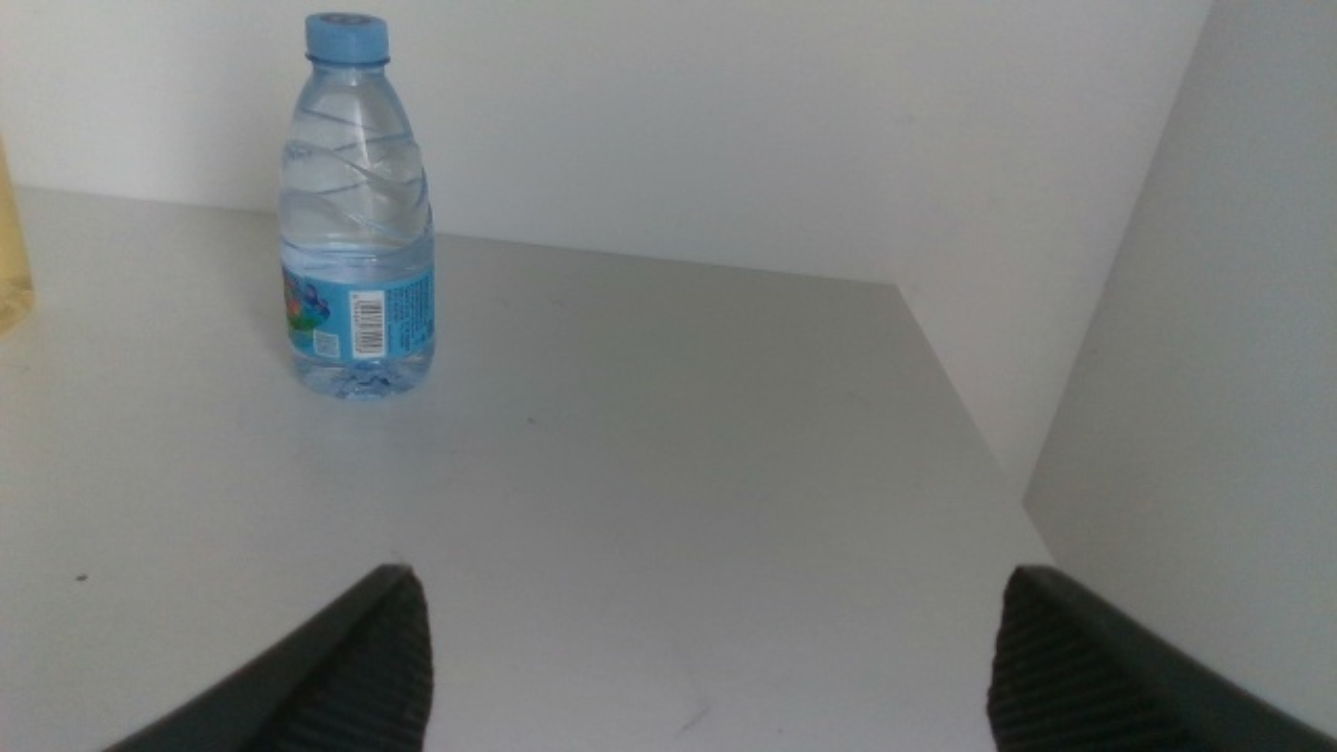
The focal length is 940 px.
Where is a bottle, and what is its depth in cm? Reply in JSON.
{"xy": [356, 209], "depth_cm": 40.5}
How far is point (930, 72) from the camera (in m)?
0.599
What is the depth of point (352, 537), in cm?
35.9
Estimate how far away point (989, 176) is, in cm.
63.7
